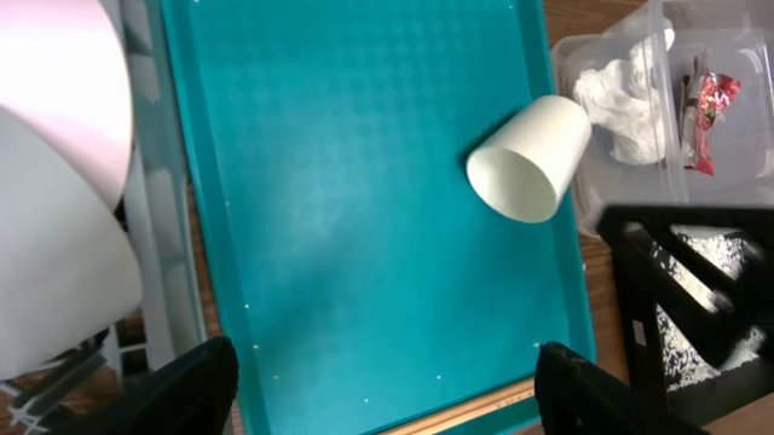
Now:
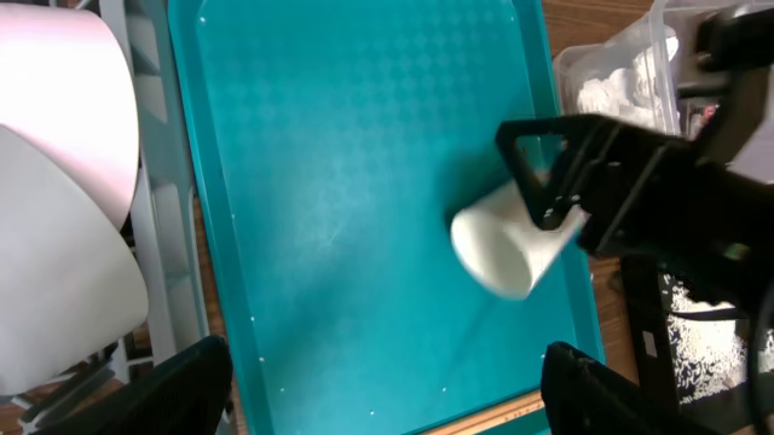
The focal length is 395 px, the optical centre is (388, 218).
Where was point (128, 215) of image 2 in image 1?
[122, 198]
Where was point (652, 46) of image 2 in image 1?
[650, 37]
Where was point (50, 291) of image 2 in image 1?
[41, 275]
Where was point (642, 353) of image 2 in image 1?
[632, 341]
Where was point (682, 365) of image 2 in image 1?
[670, 354]
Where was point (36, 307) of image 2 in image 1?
[27, 291]
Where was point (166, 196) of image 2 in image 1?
[159, 179]
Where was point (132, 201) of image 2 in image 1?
[125, 184]
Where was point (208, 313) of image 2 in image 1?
[202, 301]
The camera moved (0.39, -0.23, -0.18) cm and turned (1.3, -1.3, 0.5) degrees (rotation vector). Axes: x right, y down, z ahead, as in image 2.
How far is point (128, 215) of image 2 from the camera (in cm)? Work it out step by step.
In image 1: (122, 198)
Lens distortion: small
With the camera's turn undone = (122, 198) rotated by (-1.3, 1.3, -0.5) degrees = (135, 209)
Shift in x = 135 - 128 = 7 px, too small to triangulate
Depth: about 17.6 cm
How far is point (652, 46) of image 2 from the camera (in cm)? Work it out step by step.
In image 1: (650, 37)
Lens distortion: small
With the camera's turn undone = (650, 37) rotated by (-1.3, 1.3, -0.5) degrees = (659, 43)
Shift in x = 659 - 652 = 7 px, too small to triangulate
Depth: about 27.1 cm
